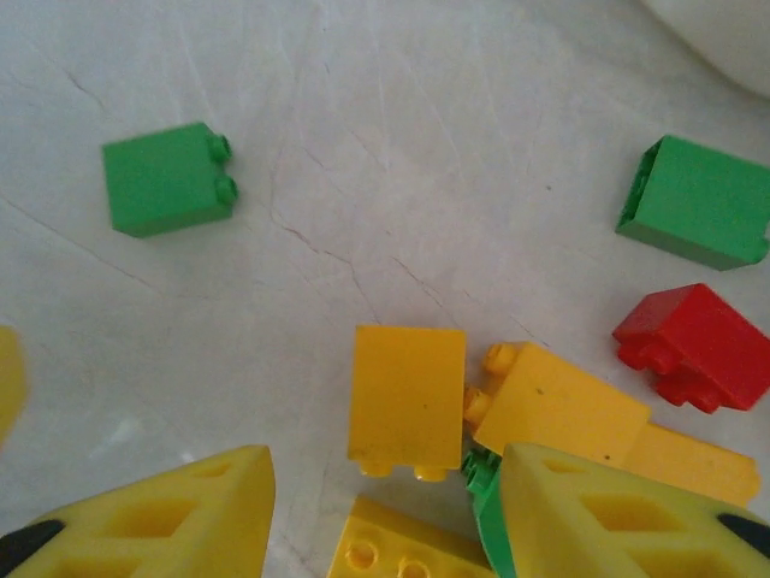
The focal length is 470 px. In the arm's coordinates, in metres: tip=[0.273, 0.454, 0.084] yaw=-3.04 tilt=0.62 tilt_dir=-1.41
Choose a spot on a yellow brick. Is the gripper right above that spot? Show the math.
Yellow brick: pixel (407, 400)
Going straight down, the gripper lands at: (392, 438)
Gap right in the picture ≈ 0.004 m
Gap up in the picture ≈ 0.011 m
Picture right, in the arm's axes = (cos(yaw), sin(yaw)) = (cos(-3.04), sin(-3.04)) = (-0.995, -0.101)
Picture up, in the arm's axes = (-sin(yaw), cos(yaw)) = (0.101, -0.995)
Move = gap right × picture right + gap up × picture up = 0.004 × (-0.995, -0.101) + 0.011 × (0.101, -0.995) = (-0.003, -0.011) m
New position = tip + move = (0.273, 0.454) + (-0.003, -0.011) = (0.270, 0.443) m
Length of the move = √((-0.003)² + (-0.011)²) = 0.011 m
Lined up (within 0.02 m)? 0.011 < 0.02, so yes
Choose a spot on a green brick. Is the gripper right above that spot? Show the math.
Green brick: pixel (167, 178)
Going straight down, the gripper lands at: (392, 438)
Gap right in the picture ≈ -0.077 m
Gap up in the picture ≈ 0.084 m
Picture right, in the arm's axes = (cos(yaw), sin(yaw)) = (cos(-3.04), sin(-3.04)) = (-0.995, -0.101)
Picture up, in the arm's axes = (-sin(yaw), cos(yaw)) = (0.101, -0.995)
Move = gap right × picture right + gap up × picture up = -0.077 × (-0.995, -0.101) + 0.084 × (0.101, -0.995) = (0.085, -0.076) m
New position = tip + move = (0.273, 0.454) + (0.085, -0.076) = (0.358, 0.378) m
Length of the move = √(0.085² + (-0.076)²) = 0.114 m
Lined up (within 0.02 m)? 0.114 ≥ 0.02, so no
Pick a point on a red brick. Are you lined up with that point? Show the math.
Red brick: pixel (692, 342)
Going straight down, the gripper lands at: (392, 438)
Gap right in the picture ≈ 0.083 m
Gap up in the picture ≈ 0.026 m
Picture right, in the arm's axes = (cos(yaw), sin(yaw)) = (cos(-3.04), sin(-3.04)) = (-0.995, -0.101)
Picture up, in the arm's axes = (-sin(yaw), cos(yaw)) = (0.101, -0.995)
Move = gap right × picture right + gap up × picture up = 0.083 × (-0.995, -0.101) + 0.026 × (0.101, -0.995) = (-0.080, -0.034) m
New position = tip + move = (0.273, 0.454) + (-0.080, -0.034) = (0.193, 0.420) m
Length of the move = √((-0.080)² + (-0.034)²) = 0.087 m
Lined up (within 0.02 m)? 0.087 ≥ 0.02, so no
